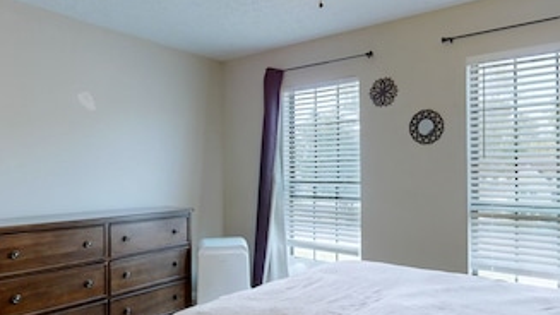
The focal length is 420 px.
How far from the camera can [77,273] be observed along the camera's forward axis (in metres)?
2.84

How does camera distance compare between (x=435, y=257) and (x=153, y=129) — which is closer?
(x=435, y=257)

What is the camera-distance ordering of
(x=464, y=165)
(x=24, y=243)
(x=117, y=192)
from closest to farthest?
(x=24, y=243), (x=464, y=165), (x=117, y=192)

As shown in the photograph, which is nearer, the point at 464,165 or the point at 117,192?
the point at 464,165

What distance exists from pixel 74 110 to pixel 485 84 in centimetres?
316

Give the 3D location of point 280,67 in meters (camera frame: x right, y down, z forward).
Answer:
(0.01, -0.88, 4.19)

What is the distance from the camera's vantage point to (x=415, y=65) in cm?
334

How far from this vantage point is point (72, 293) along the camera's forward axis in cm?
281

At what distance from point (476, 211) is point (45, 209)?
323cm

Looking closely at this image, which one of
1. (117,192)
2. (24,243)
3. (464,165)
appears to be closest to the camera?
(24,243)

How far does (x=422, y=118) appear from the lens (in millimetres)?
3280

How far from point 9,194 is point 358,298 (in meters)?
2.57

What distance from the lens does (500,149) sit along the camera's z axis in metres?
2.96

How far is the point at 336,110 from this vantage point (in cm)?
386

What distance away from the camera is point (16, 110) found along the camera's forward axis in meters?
3.07

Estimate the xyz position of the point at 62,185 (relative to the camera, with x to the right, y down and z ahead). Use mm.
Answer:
(-1692, 226, 3304)

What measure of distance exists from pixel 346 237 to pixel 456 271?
101cm

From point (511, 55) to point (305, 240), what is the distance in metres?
2.36

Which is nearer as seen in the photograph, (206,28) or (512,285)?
(512,285)

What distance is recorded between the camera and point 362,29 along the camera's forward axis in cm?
365

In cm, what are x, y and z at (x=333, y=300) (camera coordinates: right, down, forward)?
(24, 64, 185)

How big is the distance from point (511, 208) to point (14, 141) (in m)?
3.56

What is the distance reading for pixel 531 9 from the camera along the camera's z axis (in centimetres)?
284
